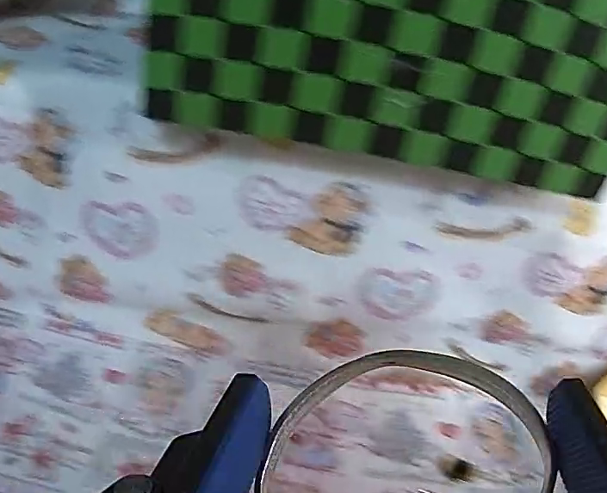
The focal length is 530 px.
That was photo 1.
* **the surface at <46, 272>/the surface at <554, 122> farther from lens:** The surface at <46, 272>
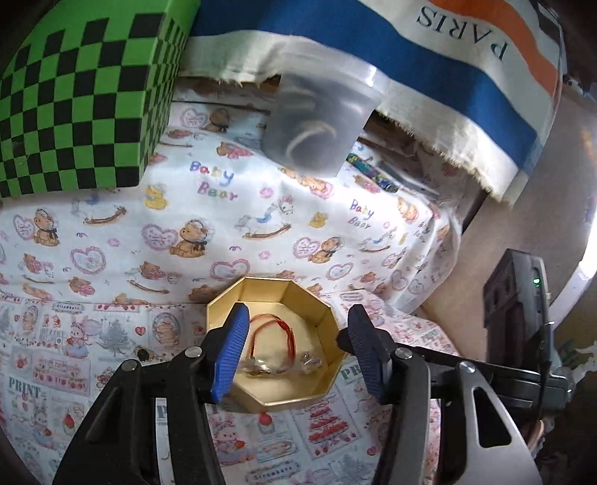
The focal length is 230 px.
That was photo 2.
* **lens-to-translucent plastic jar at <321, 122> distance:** 154 millimetres
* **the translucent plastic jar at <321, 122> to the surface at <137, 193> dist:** 139 millimetres
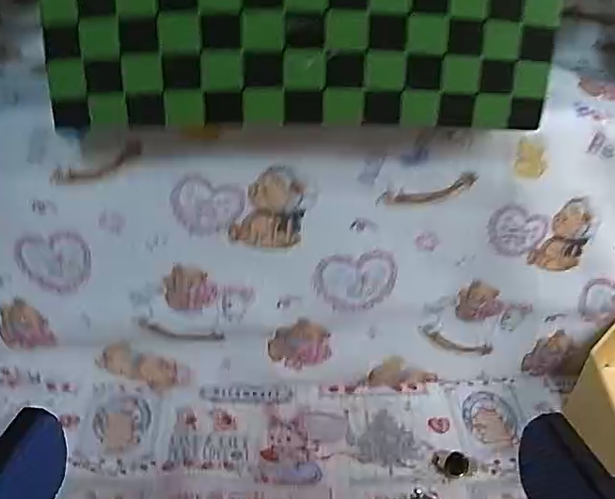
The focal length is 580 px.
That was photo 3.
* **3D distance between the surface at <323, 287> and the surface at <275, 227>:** 36 millimetres
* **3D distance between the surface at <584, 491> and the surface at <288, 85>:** 146 millimetres
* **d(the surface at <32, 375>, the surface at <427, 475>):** 197 millimetres
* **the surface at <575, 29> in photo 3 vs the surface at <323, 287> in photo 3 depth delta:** 50 millimetres
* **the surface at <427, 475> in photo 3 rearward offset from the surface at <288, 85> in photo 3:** 49 millimetres
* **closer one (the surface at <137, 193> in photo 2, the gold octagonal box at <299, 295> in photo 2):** The surface at <137, 193> in photo 2
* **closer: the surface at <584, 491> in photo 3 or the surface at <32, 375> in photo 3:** The surface at <584, 491> in photo 3
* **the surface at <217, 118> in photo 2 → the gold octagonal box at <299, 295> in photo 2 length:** 202 millimetres
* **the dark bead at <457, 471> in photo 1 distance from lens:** 233 millimetres
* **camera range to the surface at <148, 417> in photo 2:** 47 millimetres
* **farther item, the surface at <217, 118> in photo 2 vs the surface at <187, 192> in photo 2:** The surface at <217, 118> in photo 2
